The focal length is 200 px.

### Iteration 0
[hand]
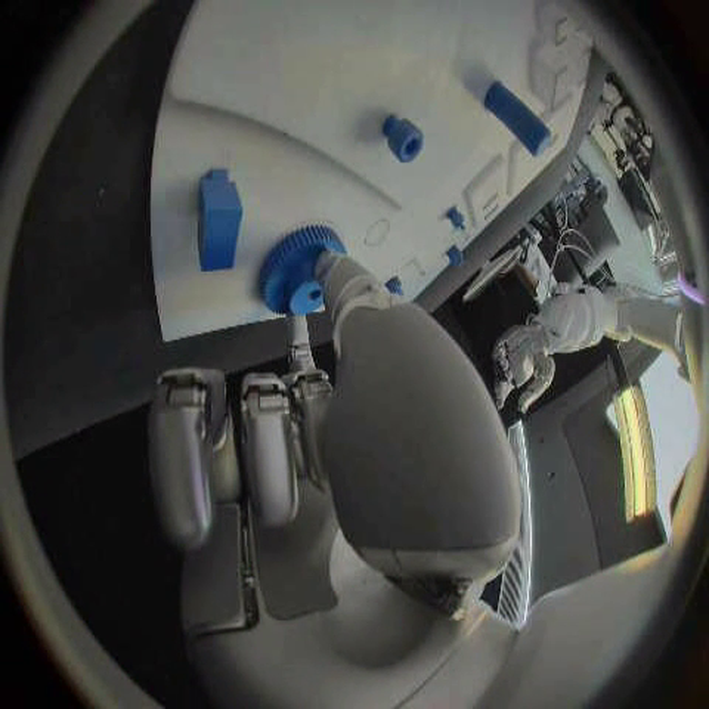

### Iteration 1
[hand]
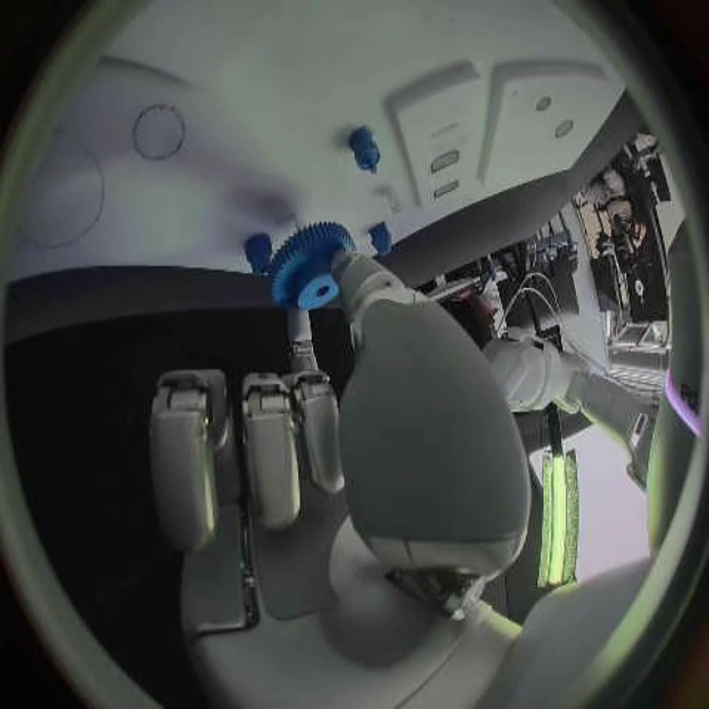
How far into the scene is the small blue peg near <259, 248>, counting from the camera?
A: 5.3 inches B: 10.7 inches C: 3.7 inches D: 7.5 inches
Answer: A
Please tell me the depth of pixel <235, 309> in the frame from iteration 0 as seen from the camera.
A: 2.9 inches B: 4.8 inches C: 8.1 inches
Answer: B
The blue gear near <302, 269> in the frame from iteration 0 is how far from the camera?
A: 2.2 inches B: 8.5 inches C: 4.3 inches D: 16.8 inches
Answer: C
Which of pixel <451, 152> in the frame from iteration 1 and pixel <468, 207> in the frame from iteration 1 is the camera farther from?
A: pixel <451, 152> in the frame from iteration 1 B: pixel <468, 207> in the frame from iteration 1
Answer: B
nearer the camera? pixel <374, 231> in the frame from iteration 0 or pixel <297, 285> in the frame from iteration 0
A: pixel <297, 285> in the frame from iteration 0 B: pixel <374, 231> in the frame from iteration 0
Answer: A
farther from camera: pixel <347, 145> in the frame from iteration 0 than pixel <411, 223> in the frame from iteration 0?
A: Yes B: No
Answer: B
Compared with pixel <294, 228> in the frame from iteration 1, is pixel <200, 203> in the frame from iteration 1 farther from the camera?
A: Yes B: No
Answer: B
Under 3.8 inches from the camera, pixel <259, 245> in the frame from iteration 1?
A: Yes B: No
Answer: B
